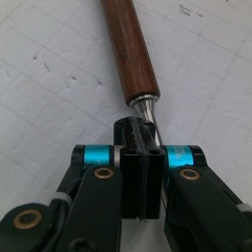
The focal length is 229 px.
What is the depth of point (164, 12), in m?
0.140
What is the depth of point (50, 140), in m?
0.112
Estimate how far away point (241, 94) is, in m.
0.124
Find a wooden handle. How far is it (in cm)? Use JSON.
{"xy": [129, 49], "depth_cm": 11.3}
